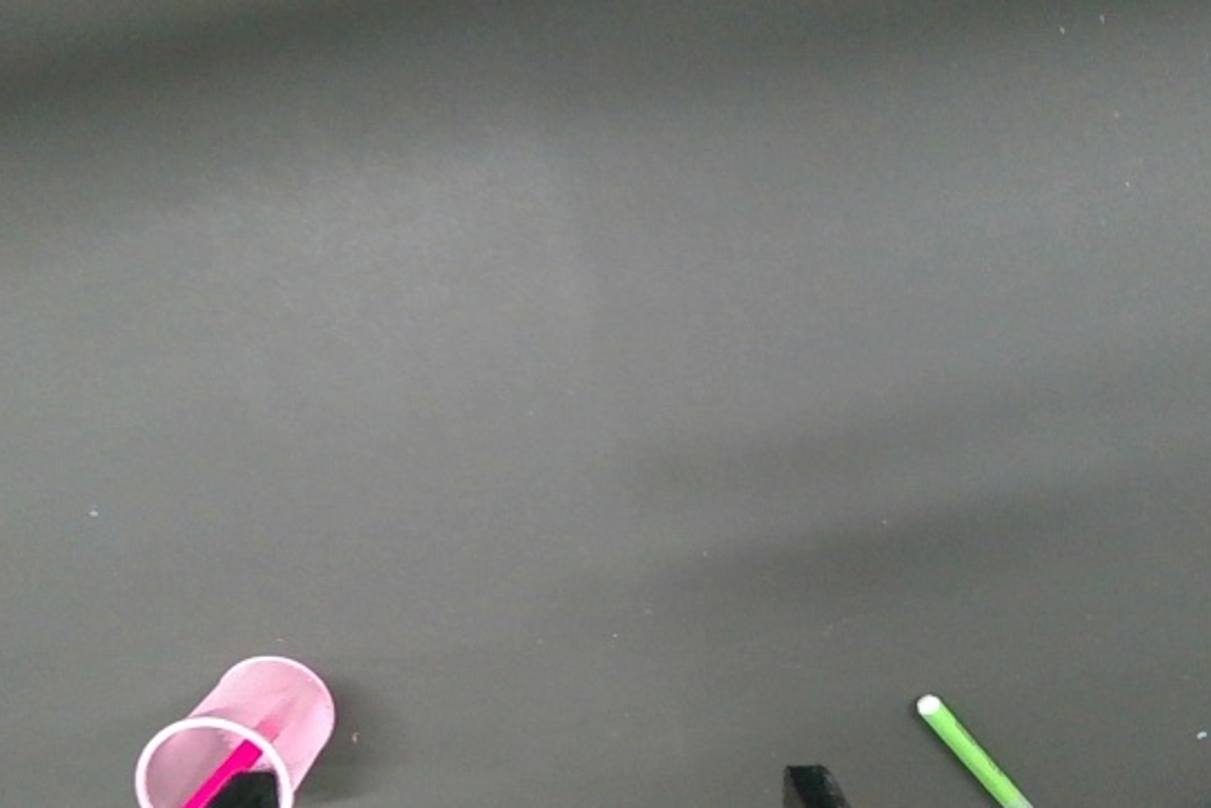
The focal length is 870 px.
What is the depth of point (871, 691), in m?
0.578
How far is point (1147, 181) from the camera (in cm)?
50.3
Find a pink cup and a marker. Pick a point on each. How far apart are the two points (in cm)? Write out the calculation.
Pink cup: pixel (268, 702), depth ≈ 54.2 cm
Marker: pixel (951, 733), depth ≈ 57.2 cm
Offset across the image ≈ 44.4 cm
Depth offset = 57.2 - 54.2 = 3.0 cm
Total distance = √(offset across the image² + depth offset²) = √(44.4² + 3.0²) = 44.5 cm
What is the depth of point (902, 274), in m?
0.517
